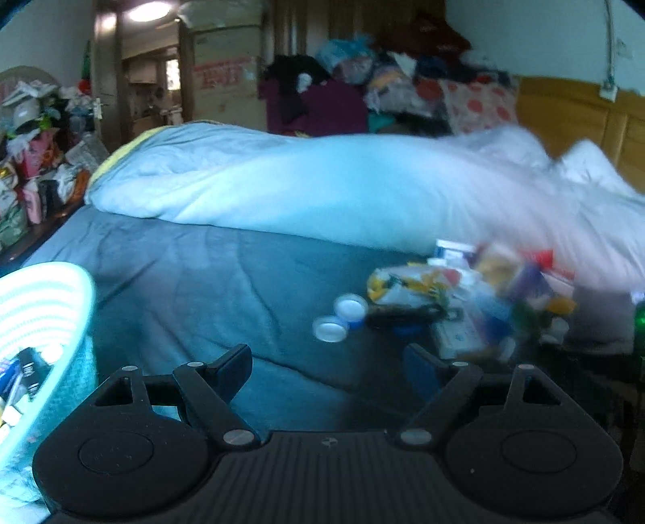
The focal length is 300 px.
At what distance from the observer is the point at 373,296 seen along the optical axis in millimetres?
410

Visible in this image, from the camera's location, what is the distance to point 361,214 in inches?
21.07

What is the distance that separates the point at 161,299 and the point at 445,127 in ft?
4.58

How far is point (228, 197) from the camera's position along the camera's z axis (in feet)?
1.93

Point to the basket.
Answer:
[44, 298]

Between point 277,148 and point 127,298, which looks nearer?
point 127,298

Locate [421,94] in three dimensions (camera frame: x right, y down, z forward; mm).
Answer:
(507, -1014, 1445)

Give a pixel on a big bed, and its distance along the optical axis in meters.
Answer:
[194, 282], 0.449 meters

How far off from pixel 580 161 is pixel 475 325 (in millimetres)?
736

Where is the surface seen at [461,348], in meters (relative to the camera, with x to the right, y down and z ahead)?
(0.160, 0.093, 0.342)

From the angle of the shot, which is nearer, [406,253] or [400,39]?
[406,253]

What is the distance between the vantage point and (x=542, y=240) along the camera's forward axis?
44.6 centimetres

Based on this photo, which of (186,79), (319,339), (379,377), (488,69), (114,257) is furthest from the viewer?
(186,79)

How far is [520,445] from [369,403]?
25.1 cm

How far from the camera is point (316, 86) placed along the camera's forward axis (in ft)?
4.86

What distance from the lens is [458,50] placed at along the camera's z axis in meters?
1.37

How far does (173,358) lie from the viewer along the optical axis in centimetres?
31.2

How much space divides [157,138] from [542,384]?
3.620ft

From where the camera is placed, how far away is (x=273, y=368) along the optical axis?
0.32 meters
